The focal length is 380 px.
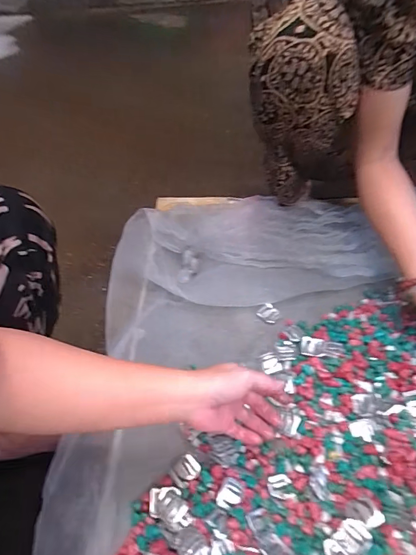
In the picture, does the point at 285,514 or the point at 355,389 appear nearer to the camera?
the point at 285,514

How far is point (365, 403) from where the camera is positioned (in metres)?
0.519

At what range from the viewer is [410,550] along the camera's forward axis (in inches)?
15.91

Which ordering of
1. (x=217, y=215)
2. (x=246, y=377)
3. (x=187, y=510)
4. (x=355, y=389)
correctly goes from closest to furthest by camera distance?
(x=246, y=377) → (x=187, y=510) → (x=355, y=389) → (x=217, y=215)

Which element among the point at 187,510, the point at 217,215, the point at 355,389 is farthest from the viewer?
the point at 217,215

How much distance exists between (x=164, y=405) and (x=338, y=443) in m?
0.264

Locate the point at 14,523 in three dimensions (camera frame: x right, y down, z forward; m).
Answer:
(-0.300, 0.381, 0.595)

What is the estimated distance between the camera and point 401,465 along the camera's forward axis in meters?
0.450

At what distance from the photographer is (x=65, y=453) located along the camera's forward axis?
1.566ft

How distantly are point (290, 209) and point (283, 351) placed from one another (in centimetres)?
25.1

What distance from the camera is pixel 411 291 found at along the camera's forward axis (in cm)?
52.8

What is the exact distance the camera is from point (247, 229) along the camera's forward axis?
0.678m

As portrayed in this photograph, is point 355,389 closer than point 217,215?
Yes

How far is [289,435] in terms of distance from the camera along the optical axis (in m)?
0.515

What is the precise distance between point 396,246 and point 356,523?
341 mm

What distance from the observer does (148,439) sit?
52.6 centimetres

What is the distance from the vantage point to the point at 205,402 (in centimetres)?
38.5

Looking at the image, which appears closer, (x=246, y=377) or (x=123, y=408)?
(x=123, y=408)

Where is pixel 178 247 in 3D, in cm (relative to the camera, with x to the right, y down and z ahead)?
(-5.3, -5.5, 70.5)

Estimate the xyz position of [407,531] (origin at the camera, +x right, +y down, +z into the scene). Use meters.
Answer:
(0.217, 0.275, 0.416)

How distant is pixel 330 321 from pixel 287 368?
4.35 inches

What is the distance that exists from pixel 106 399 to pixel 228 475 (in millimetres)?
208

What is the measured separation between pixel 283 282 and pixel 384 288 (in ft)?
0.567
